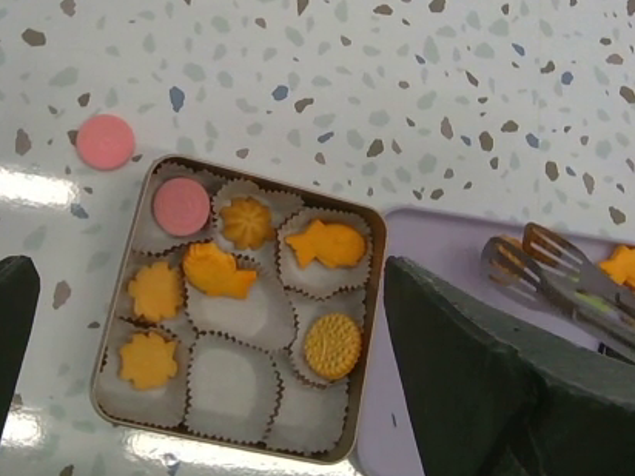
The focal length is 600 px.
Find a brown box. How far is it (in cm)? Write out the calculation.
Pixel: (312, 197)
Edge pixels: (118, 284), (370, 333)
Size in the image = sqrt((370 - 118)**2 + (333 - 284)**2) = 257 px
True size ~ 19.1 cm
Distance = focal length * true size / size in the image = 600 * 19.1 / 257 = 44.6 cm
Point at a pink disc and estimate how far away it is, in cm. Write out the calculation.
Pixel: (105, 139)
Edge pixels: (85, 122), (125, 162)
Size in the image = sqrt((125 - 85)**2 + (162 - 122)**2) = 57 px
True size ~ 4.5 cm
Distance = focal length * true size / size in the image = 600 * 4.5 / 57 = 47.4 cm
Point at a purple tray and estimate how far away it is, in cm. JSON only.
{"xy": [444, 244], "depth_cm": 51.2}
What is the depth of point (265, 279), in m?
0.462
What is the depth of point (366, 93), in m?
0.532
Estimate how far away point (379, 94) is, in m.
0.535
